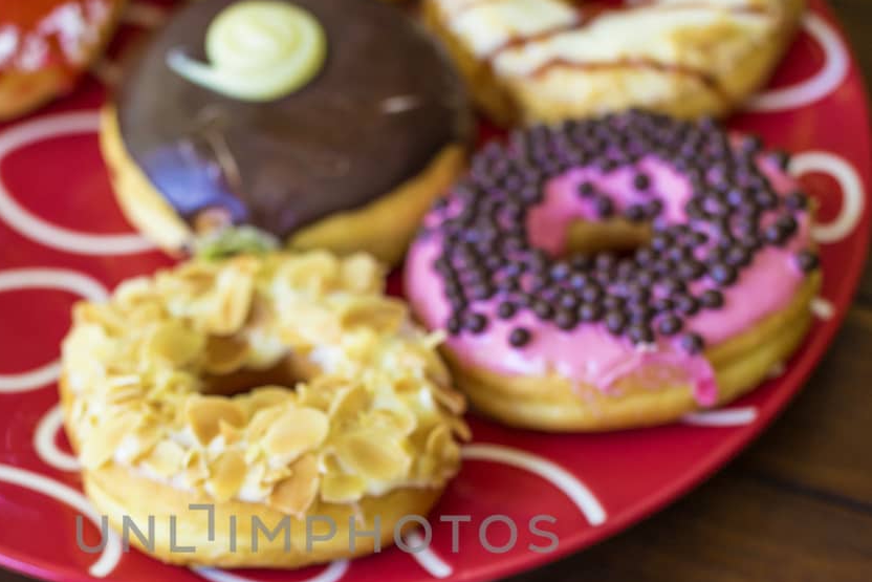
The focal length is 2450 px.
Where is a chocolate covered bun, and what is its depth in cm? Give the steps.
Pixel: (289, 120)
Edge pixels: (105, 126), (470, 116)
Size in pixels = √((470 − 105)² + (126 − 116)²) = 365 px
Actual size ≈ 8.9 cm
Distance from the camera = focal length × actual size ÷ size in pixels = 2450 × 8.9 ÷ 365 = 59.7 cm
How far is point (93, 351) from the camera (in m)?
0.548
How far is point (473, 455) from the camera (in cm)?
56.5
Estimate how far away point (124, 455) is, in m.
0.531
